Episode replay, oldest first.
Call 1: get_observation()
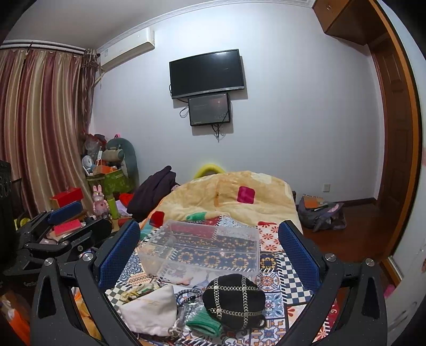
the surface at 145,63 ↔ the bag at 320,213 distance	7.9 ft
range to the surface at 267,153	5.0 ft
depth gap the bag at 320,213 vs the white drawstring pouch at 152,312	3.2 ft
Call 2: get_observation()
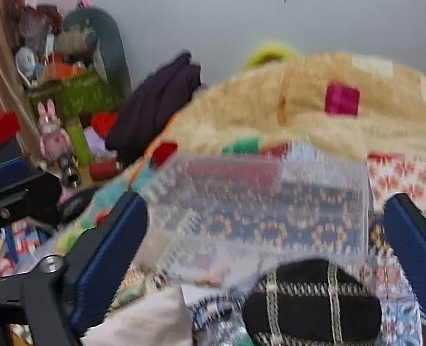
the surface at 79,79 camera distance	5.4 ft
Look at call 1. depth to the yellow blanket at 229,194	2.7 ft
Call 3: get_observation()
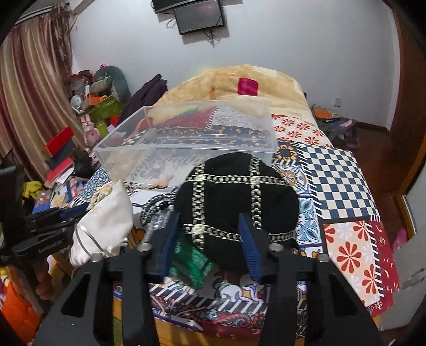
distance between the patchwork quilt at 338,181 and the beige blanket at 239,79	1.9 ft
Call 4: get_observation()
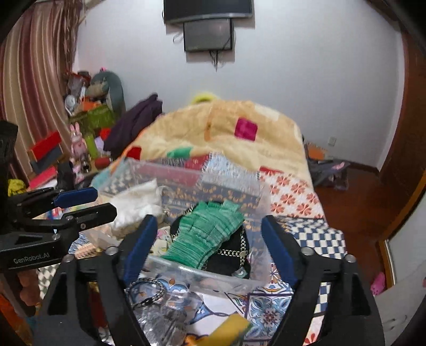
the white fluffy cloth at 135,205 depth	0.8 ft
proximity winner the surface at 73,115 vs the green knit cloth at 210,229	the green knit cloth at 210,229
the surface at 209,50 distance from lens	3.4 ft
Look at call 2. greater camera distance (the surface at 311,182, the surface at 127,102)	the surface at 127,102
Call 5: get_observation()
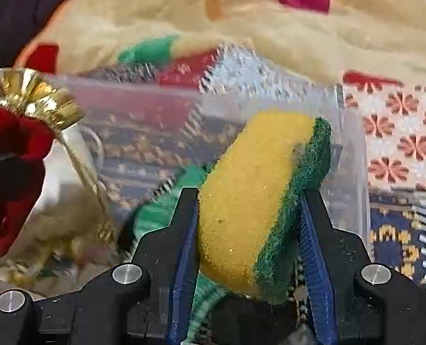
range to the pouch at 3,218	0.5 ft
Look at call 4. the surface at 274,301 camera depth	0.5 ft
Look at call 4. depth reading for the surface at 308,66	3.1 ft
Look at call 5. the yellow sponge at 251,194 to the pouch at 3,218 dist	0.3 ft
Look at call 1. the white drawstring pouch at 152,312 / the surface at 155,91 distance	6.2 ft
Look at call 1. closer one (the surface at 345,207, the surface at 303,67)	the surface at 303,67
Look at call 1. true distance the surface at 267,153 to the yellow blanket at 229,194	3.0 ft
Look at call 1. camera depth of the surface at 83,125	5.5 ft
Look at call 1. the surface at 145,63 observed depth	5.0 ft
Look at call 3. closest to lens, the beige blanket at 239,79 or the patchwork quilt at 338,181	the patchwork quilt
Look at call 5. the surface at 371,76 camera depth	1.5 ft
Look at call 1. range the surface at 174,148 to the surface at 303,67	5.4 ft
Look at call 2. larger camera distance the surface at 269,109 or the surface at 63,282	the surface at 269,109
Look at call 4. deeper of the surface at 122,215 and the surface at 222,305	the surface at 122,215
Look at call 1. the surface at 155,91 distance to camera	5.2 ft
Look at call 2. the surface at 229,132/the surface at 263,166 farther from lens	the surface at 229,132
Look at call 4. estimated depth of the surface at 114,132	2.5 ft
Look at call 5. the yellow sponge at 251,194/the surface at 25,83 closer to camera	the yellow sponge at 251,194
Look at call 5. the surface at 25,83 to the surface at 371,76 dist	1.4 ft
